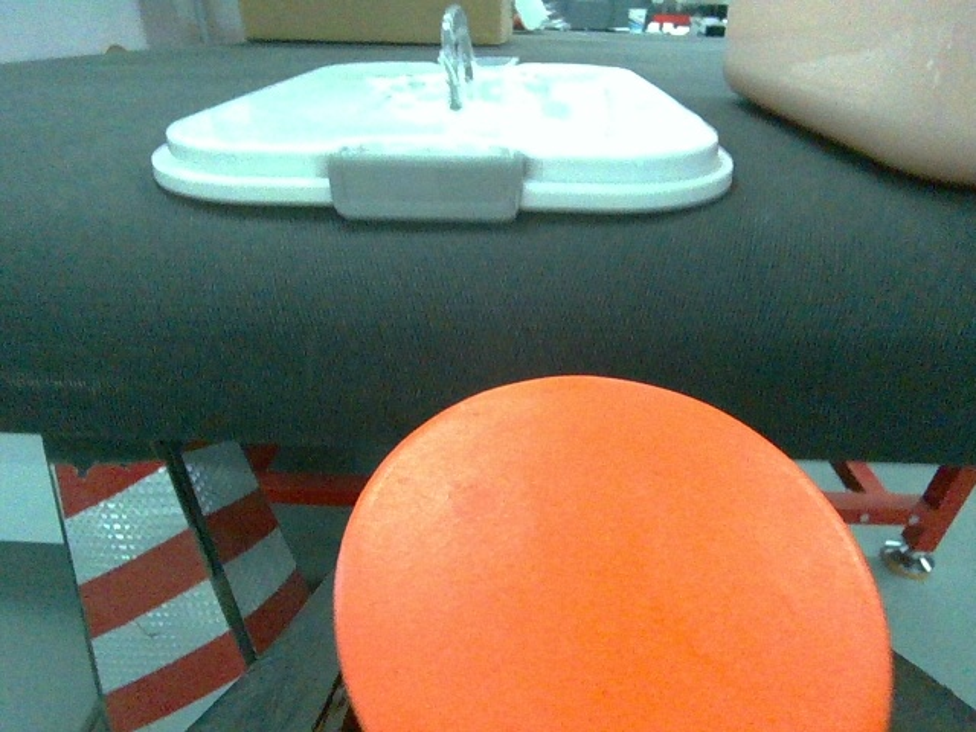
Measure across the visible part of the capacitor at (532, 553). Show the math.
Actual size ≈ 5.5 cm
Opposite edges: (339, 553), (860, 553)
Size in pixels = 860 − 339 = 521 px
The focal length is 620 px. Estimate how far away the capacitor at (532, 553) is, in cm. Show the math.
Depth = focal length × actual size / size in pixels = 620 × 5.5 / 521 = 6.5 cm
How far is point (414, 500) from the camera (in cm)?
6.5
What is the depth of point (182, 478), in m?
0.56
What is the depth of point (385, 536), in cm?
6.3
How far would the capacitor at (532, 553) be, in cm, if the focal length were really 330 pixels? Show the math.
Depth = focal length × actual size / size in pixels = 330 × 5.5 / 521 = 3.5 cm
